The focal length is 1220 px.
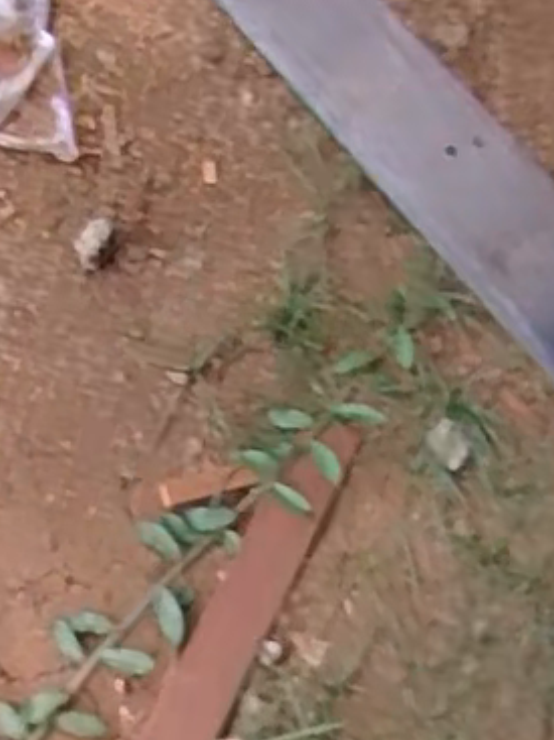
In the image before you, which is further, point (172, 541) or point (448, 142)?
point (172, 541)

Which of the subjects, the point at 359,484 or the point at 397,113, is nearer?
the point at 397,113

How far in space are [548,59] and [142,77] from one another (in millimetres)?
603

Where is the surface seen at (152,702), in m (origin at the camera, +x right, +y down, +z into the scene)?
(-0.151, 0.393, 1.486)

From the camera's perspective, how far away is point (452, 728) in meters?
1.523

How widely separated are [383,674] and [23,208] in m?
0.769

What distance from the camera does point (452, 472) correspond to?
1636mm

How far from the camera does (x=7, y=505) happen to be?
5.045 ft

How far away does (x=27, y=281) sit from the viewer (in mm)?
1648

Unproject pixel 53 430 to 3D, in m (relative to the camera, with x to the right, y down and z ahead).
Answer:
(-0.291, 0.078, 1.585)

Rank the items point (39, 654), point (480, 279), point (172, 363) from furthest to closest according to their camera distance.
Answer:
point (172, 363) > point (39, 654) > point (480, 279)

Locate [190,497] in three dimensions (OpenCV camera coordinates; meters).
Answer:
(-0.112, 0.161, 1.583)

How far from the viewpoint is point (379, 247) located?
5.686ft

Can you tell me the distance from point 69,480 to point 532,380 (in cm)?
62.8

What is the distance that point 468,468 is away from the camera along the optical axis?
163.8 centimetres

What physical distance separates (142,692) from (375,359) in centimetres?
52.5

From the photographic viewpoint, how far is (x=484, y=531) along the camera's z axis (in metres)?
1.616

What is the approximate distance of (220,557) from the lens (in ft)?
5.129

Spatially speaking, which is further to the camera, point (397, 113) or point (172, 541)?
point (172, 541)

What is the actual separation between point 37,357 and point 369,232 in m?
0.501

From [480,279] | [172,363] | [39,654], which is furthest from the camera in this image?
[172,363]

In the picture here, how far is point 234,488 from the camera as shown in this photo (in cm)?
158.8

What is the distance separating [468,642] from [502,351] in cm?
38.6
